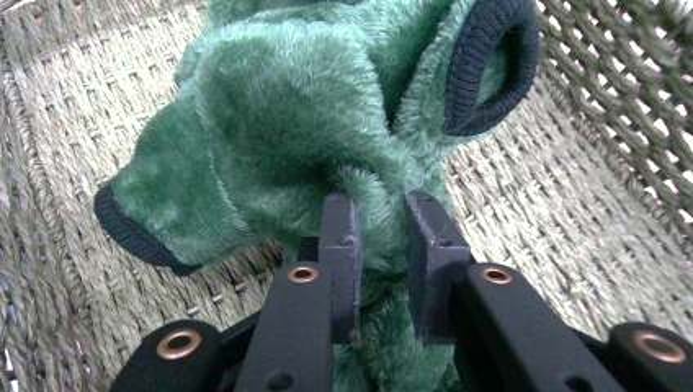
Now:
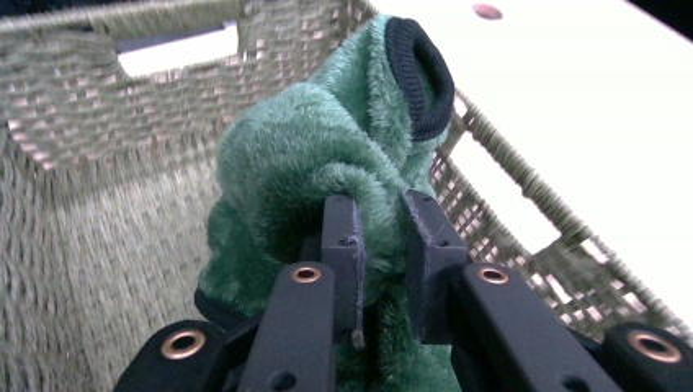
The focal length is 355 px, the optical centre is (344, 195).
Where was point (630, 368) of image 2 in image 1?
on the gripper
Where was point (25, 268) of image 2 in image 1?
out of view
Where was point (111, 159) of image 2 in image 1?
[80, 0]
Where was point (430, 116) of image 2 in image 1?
moved
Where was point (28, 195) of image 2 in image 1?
out of view
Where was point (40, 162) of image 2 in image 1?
out of view
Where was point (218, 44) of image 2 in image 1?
out of view
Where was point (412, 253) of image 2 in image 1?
on the gripper
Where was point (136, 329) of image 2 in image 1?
hidden
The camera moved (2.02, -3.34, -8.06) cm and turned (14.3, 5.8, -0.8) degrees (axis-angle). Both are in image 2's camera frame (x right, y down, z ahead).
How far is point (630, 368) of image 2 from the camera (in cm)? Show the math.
Match in image 1: it moves with the camera, so can't triangulate
Depth ≈ 5.2 cm
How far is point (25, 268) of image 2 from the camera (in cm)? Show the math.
Match in image 1: out of view, so can't triangulate
Depth ≈ 19.6 cm
